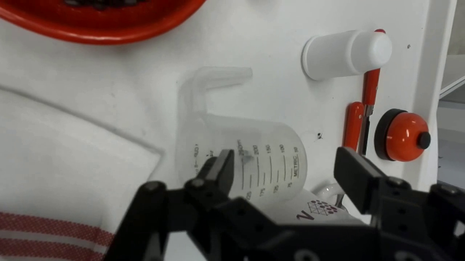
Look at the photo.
Planning a pinch grasp on the white bottle @ x=337, y=56: how wide is it? Tell me briefly.

Around 4.1 centimeters across.

Which has the lower depth value, the white bottle @ x=337, y=56 or the orange-red dome @ x=407, y=136? Tell me briefly.

That's the white bottle.

